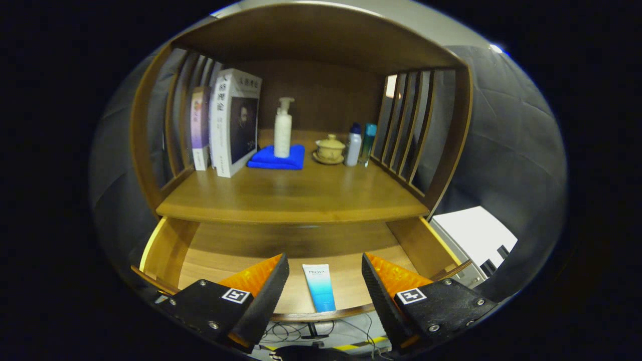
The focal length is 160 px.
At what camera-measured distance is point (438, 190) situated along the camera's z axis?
272mm

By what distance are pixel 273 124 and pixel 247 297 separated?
1.676ft

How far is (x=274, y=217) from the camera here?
0.226 m

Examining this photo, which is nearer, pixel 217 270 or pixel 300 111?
pixel 217 270

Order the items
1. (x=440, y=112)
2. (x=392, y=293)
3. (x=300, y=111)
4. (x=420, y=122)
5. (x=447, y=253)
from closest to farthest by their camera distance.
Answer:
(x=392, y=293) → (x=447, y=253) → (x=420, y=122) → (x=300, y=111) → (x=440, y=112)

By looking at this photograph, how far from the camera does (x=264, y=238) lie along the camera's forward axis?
31.5 centimetres

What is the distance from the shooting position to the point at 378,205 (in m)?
0.287

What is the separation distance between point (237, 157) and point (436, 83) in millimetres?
489

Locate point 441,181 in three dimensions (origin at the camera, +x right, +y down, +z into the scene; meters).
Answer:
(0.226, -0.012, 0.263)

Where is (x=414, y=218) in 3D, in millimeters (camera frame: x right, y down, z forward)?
(184, 74, 299)

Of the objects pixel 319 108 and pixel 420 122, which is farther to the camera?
pixel 319 108

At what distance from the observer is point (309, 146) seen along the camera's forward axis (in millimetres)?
531

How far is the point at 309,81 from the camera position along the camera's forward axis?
403mm

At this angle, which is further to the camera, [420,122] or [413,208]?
[420,122]

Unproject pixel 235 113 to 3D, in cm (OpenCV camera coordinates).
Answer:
(-18.7, -17.6, 27.2)

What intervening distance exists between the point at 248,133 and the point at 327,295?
0.434m

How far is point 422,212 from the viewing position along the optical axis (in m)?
0.280

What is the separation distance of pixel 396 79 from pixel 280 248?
597mm

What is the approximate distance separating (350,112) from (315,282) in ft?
1.779

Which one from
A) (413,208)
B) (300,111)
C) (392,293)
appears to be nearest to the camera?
(392,293)

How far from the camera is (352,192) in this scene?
32.0cm

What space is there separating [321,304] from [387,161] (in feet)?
1.476

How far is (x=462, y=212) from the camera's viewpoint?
20.19 inches
